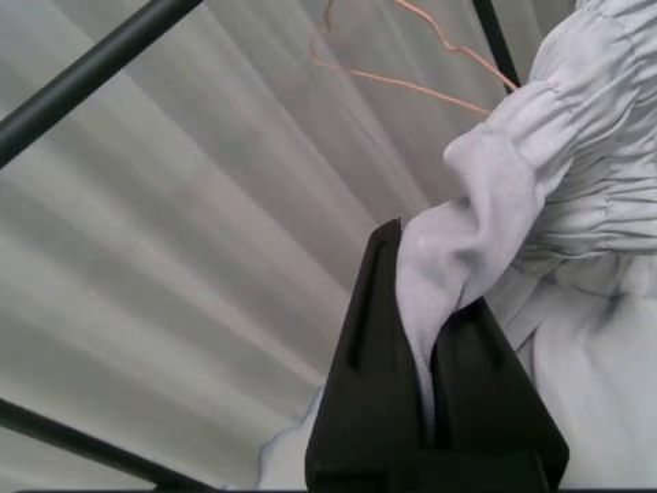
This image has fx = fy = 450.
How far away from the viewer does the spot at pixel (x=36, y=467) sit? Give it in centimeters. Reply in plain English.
The spot at pixel (x=36, y=467) has a depth from the camera of 109.1 cm.
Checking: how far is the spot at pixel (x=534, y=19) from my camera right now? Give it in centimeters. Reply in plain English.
The spot at pixel (x=534, y=19) has a depth from the camera of 131.8 cm.
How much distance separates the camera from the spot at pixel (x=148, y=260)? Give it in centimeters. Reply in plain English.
The spot at pixel (x=148, y=260) lies at roughly 106.3 cm from the camera.
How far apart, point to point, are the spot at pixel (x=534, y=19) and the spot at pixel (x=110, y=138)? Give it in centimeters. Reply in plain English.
The straight-line distance between the spot at pixel (x=534, y=19) and the spot at pixel (x=110, y=138) is 124.3 cm.
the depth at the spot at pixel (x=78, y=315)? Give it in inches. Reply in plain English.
The spot at pixel (x=78, y=315) is at a depth of 40.7 in.
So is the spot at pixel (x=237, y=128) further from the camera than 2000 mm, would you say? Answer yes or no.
No
